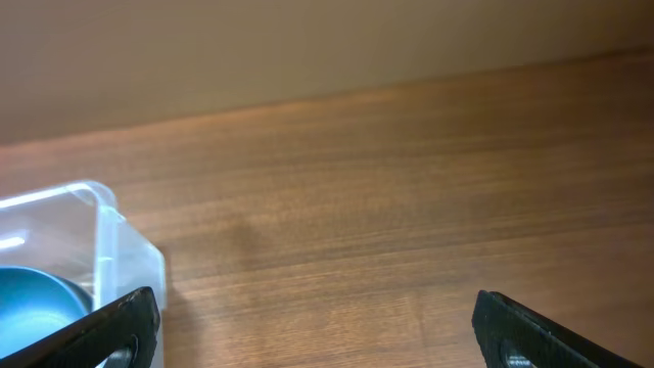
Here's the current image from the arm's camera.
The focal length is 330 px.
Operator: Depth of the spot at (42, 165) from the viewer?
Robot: The spot at (42, 165) has a depth from the camera of 0.434 m.
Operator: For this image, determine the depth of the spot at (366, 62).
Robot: Along the camera's viewing axis, the spot at (366, 62) is 0.435 m out.
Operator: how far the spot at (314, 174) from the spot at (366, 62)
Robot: A string stretched from the spot at (314, 174) to the spot at (366, 62) would measure 0.162 m.
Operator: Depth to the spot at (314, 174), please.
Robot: The z-distance from the camera to the spot at (314, 174) is 0.420 m.
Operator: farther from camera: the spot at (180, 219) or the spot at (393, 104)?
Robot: Between the spot at (180, 219) and the spot at (393, 104), the one lying at greater depth is the spot at (393, 104).
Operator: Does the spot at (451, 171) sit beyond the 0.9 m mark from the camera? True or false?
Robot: false
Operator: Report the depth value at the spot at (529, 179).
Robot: The depth of the spot at (529, 179) is 0.411 m.
